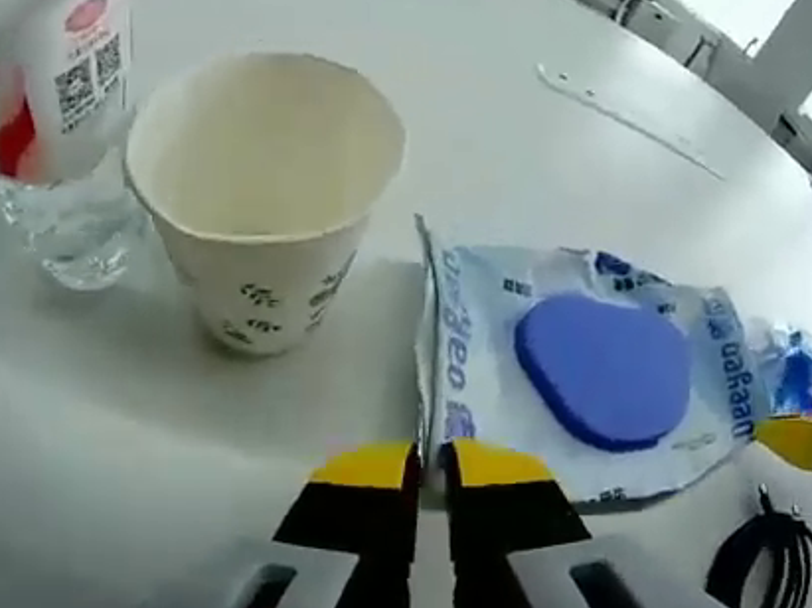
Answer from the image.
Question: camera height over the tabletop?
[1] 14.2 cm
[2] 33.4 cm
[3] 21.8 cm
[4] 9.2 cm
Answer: [1] 14.2 cm

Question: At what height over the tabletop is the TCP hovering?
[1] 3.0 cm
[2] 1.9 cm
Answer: [2] 1.9 cm

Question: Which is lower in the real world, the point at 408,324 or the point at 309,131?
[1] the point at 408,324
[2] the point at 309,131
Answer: [1] the point at 408,324

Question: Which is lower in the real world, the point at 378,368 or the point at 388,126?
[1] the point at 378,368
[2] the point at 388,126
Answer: [1] the point at 378,368

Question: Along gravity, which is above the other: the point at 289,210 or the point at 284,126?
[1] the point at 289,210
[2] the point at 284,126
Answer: [2] the point at 284,126

